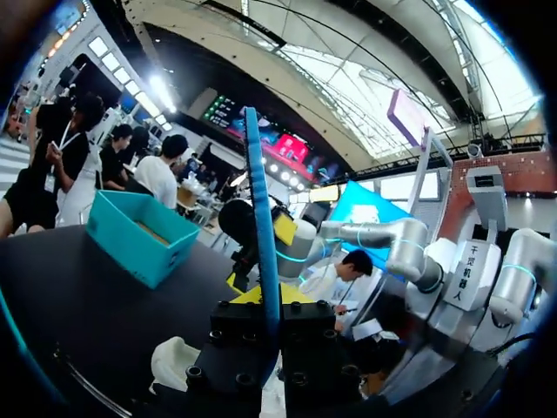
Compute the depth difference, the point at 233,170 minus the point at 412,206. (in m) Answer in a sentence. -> With the point at 412,206 set to zero depth, the point at 233,170 sits at 4.86 m.
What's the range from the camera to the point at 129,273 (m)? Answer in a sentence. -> From the look of it, the point at 129,273 is 0.36 m from the camera.
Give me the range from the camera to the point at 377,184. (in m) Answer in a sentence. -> The distance from the camera to the point at 377,184 is 3.94 m.
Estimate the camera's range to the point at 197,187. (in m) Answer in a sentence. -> The z-distance from the camera to the point at 197,187 is 1.95 m.
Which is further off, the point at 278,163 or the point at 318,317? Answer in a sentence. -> Out of the point at 278,163 and the point at 318,317, the one further from the camera is the point at 278,163.
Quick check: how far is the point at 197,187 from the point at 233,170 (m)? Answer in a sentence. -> In the real scene, the point at 197,187 and the point at 233,170 are separated by 4.86 m, point to point.
